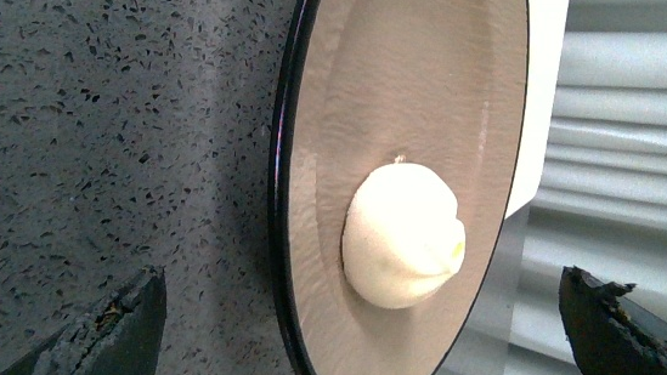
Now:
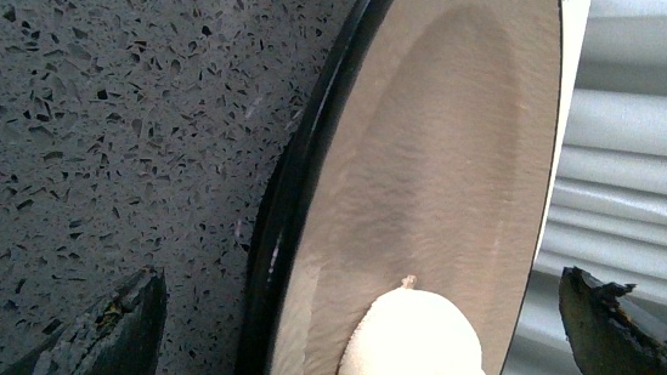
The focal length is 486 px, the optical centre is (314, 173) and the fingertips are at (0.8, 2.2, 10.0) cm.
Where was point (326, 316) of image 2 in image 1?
[330, 179]
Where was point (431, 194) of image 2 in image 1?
[416, 96]
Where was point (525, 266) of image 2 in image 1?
[509, 170]
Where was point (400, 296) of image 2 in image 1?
[390, 165]
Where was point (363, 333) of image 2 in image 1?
[362, 190]
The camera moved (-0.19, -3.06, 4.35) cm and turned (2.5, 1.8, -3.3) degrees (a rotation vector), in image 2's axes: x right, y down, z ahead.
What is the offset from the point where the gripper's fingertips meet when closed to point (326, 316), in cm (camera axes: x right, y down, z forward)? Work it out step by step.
Same point in image 1: (330, 179)
Lens distortion: small
Corrected for the turn = (330, 179) rotated by (-2.5, -1.8, 3.3) degrees = (314, 201)
Parallax in y = 201 - 316 = -115 px
Pixels from centre = 201 - 173 = 28 px
Depth = (focal length · move down - pixels from centre · move ahead) / parallax = (486 · (-3.06) - 28 · 4.35) / (-115) = (-1487.16 - 121.8) / (-115) = -1608.96 / (-115) = 14.0 cm
Right of the camera = (x - centre x) · depth / focal length = (326 - 314) · 14.0 / 486 = 0.3 cm
Down from the camera = (y - centre y) · depth / focal length = (316 - 173) · 14.0 / 486 = 4.1 cm
From the fingertips = (right, down, depth) - fingertips = (0.3, 4.1, 14.0) - (0.8, 2.2, 10.0) = (-0.5, 1.9, 4.0) cm
If I closed now, would that point be between the fingertips? no
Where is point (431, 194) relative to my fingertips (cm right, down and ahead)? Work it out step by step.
Same point in image 1: (416, 96)
Lens distortion: small
Corrected for the turn = (416, 96) rotated by (-2.5, -1.8, 3.3) degrees = (403, 123)
Parallax in y = 123 - 194 = -71 px
Pixels from centre = 123 - 173 = -50 px
Depth = (focal length · move down - pixels from centre · move ahead) / parallax = (486 · (-3.06) - (-50) · 4.35) / (-71) = (-1487.16 - (-217.5)) / (-71) = -1269.66 / (-71) = 17.9 cm
Right of the camera = (x - centre x) · depth / focal length = (431 - 314) · 17.9 / 486 = 4.3 cm
Down from the camera = (y - centre y) · depth / focal length = (194 - 173) · 17.9 / 486 = 0.8 cm
From the fingertips = (right, down, depth) - fingertips = (4.3, 0.8, 17.9) - (0.8, 2.2, 10.0) = (3.5, -1.4, 7.9) cm
If I closed now, would that point be between the fingertips? no
